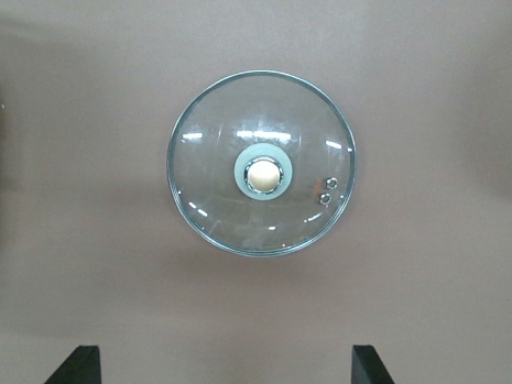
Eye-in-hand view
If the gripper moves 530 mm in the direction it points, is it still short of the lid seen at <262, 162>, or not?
No
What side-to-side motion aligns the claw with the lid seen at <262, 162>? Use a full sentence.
The left/right gap between the gripper fingers and the lid seen at <262, 162> measures 19 mm to the right.
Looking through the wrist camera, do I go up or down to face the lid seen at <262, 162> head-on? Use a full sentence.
Per the wrist feed, pointing the jaws at the lid seen at <262, 162> needs a move up.
